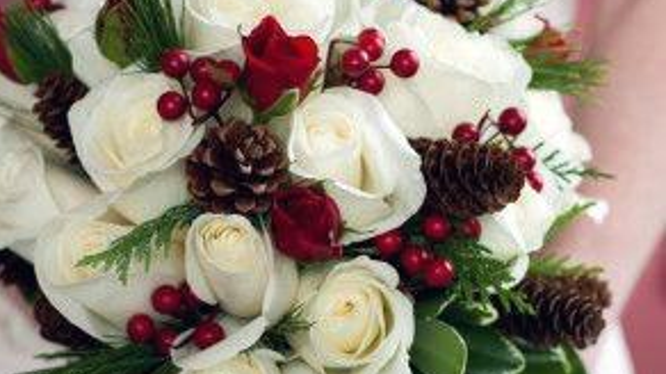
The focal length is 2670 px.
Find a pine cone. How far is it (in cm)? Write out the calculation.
Location: (468, 176)
Opposite edges: (423, 167), (523, 185)
Size in pixels = sqrt((523 - 423)^2 + (185 - 167)^2) = 102 px
Actual size: about 3.8 cm
Distance from the camera = focal length * actual size / size in pixels = 2670 * 3.8 / 102 = 99.5 cm
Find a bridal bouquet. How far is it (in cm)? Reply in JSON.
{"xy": [290, 197], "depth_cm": 100.8}
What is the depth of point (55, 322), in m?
1.077
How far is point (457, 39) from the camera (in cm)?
104.7
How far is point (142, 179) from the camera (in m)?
1.024
